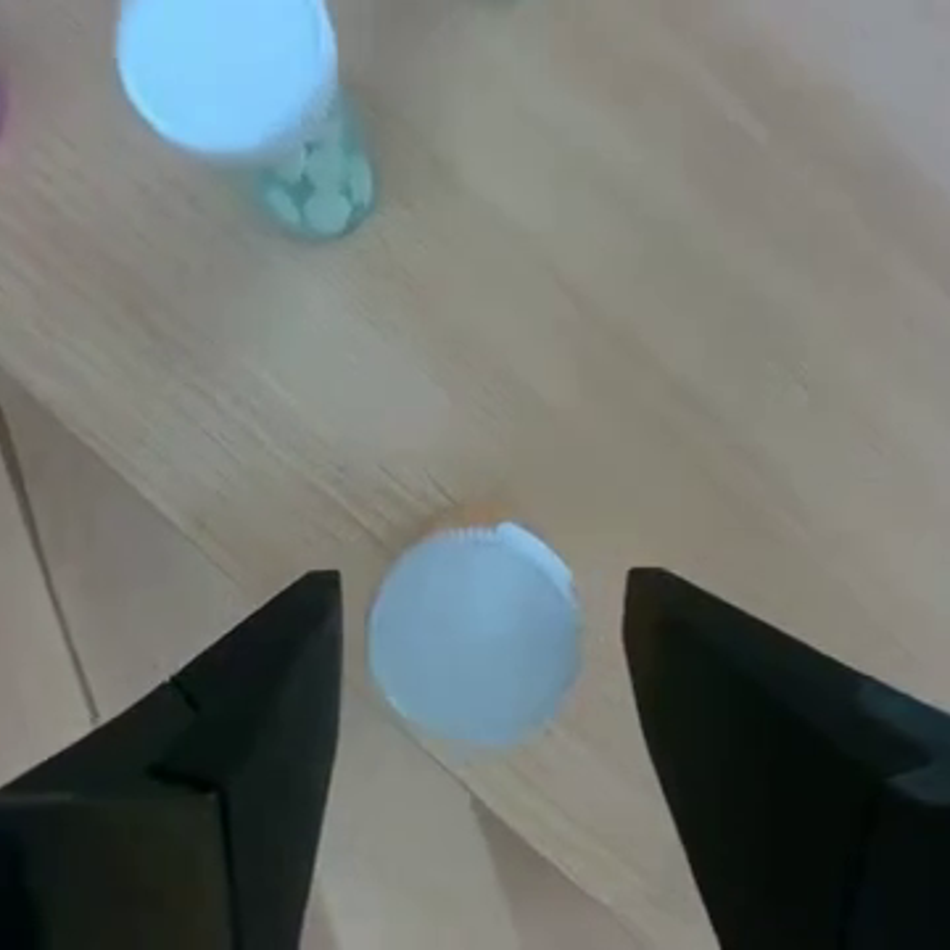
Tell me the distance from the viewpoint to the white cap @ (x=476, y=605). Answer in inches. No need to be exact.
4 inches
What's the actual width across the white cap @ (x=476, y=605) (inches)? No need to be exact.
1 inch
Please estimate how far the small bottle @ (x=225, y=62) lies from the white cap @ (x=476, y=605). Answer in inches. No need to be exact.
3 inches
What's the range from the camera to the small bottle @ (x=225, y=62) (inches)? No need to be exact.
4 inches
